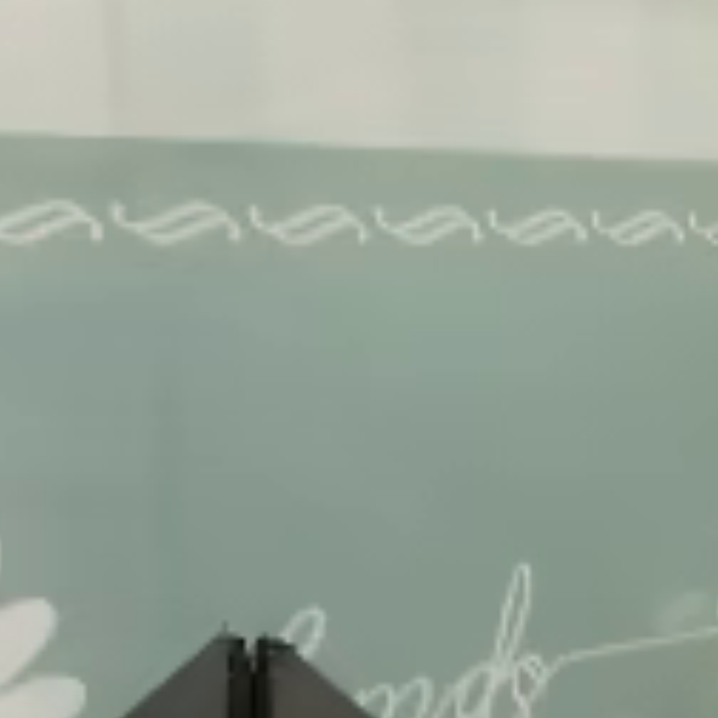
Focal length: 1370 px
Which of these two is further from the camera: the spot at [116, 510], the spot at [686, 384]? The spot at [686, 384].
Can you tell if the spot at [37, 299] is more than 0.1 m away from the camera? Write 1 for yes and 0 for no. 1
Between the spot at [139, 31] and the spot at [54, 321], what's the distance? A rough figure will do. 0.07 m.
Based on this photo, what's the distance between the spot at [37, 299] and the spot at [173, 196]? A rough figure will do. 0.04 m.
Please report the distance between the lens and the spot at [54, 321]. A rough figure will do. 0.30 m.
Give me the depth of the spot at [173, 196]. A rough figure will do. 0.31 m.
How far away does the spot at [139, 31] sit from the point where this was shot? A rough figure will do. 0.31 m.
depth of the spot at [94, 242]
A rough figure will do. 0.30 m.
